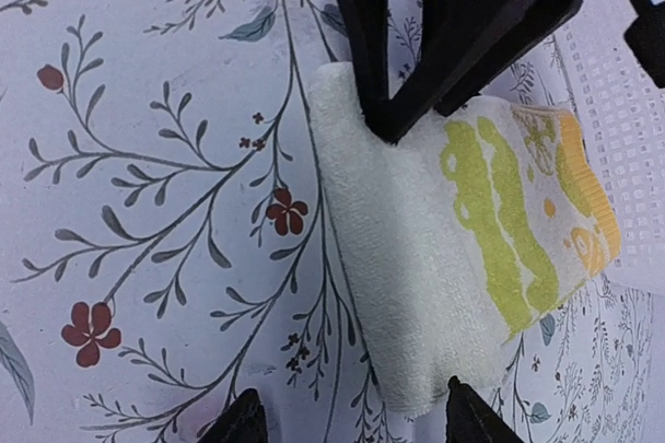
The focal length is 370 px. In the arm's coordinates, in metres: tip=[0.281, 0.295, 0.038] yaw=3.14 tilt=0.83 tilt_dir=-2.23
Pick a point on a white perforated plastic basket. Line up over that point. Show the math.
White perforated plastic basket: pixel (640, 146)
Where the gripper would land: (307, 381)
Error right in the picture ≈ 0.242 m
Error up in the picture ≈ 0.120 m
Picture right, in the arm's axes = (cos(yaw), sin(yaw)) = (cos(3.14), sin(3.14)) = (-1.000, 0.002)
Picture up, in the arm's axes = (-sin(yaw), cos(yaw)) = (-0.002, -1.000)
Move = error right × picture right + error up × picture up = 0.242 × (-1.000, 0.002) + 0.120 × (-0.002, -1.000) = (-0.242, -0.120) m
Goal = tip + move = (0.281, 0.295) + (-0.242, -0.120) = (0.039, 0.175) m
Length of the move = √((-0.242)² + (-0.120)²) = 0.270 m
Lined up already (within 0.02 m)? 0.270 ≥ 0.02, so no
